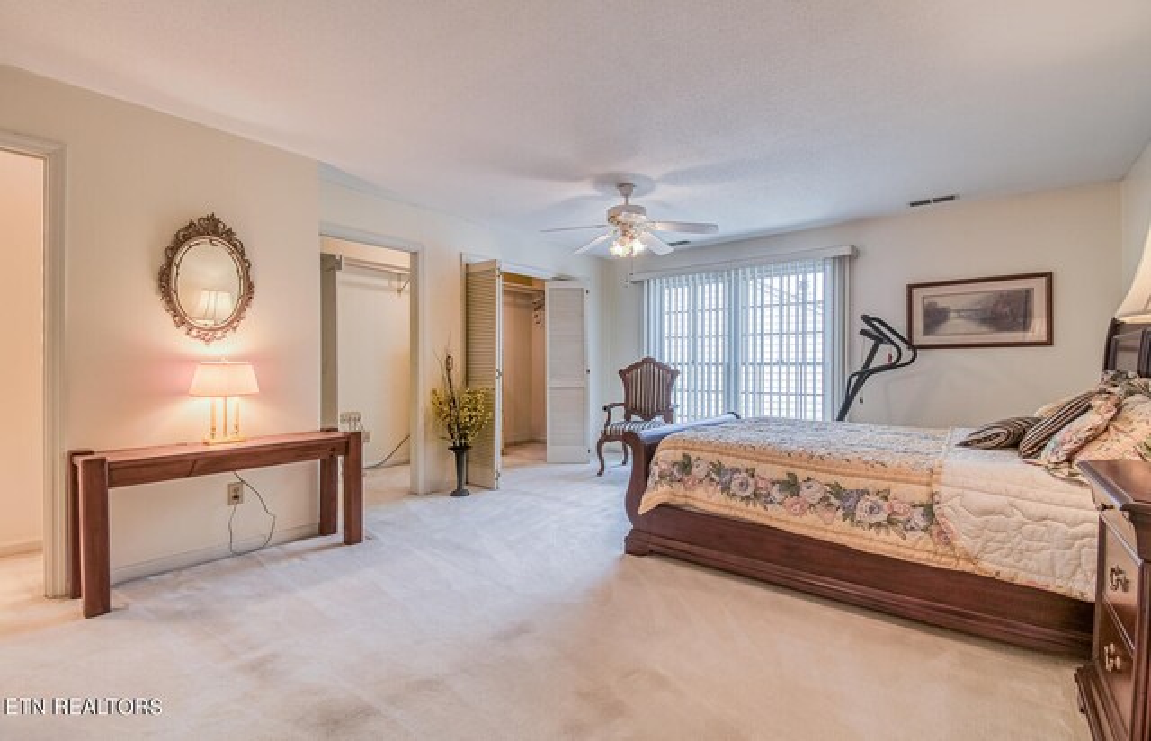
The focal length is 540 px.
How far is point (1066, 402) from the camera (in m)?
2.729
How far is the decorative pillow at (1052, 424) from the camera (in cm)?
242.0
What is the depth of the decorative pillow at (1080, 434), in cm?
214.2
